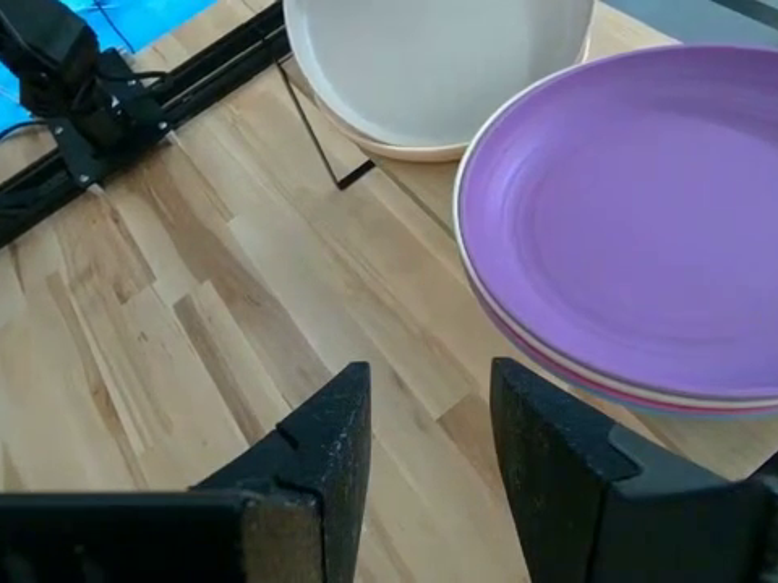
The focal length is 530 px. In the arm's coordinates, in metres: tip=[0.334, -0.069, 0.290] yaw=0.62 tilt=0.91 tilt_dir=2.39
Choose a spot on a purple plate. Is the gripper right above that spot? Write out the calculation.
Purple plate: at (673, 188)
Going straight down, the gripper lands at: (505, 529)
Gap right in the picture ≈ 0.106 m
Gap up in the picture ≈ 0.132 m
Picture right, in the arm's axes = (cos(yaw), sin(yaw)) = (cos(0.62), sin(0.62)) = (0.814, 0.581)
Picture up, in the arm's axes = (-sin(yaw), cos(yaw)) = (-0.581, 0.814)
Move = gap right × picture right + gap up × picture up = 0.106 × (0.814, 0.581) + 0.132 × (-0.581, 0.814) = (0.010, 0.169) m
New position = tip + move = (0.334, -0.069) + (0.010, 0.169) = (0.344, 0.100) m
Distance to move = √(0.010² + 0.169²) = 0.169 m
Lined up (within 0.02 m)? 0.169 ≥ 0.02, so no
